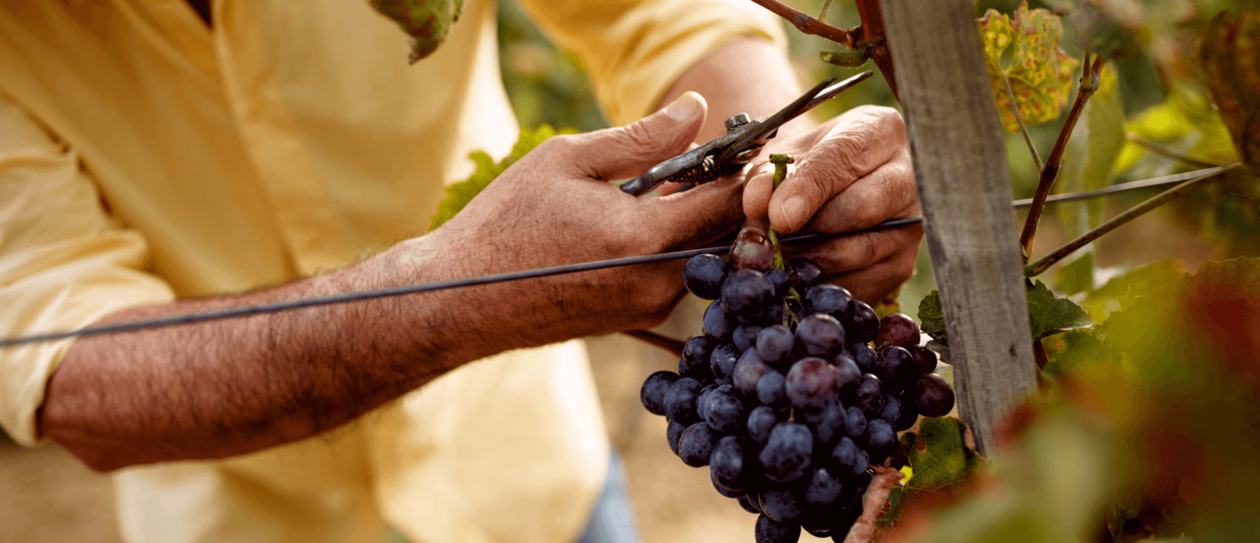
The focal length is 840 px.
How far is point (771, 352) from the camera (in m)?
0.312
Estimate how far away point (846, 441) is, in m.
0.311
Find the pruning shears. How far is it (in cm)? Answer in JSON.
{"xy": [735, 143], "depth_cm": 38.3}
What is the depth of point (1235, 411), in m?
0.230
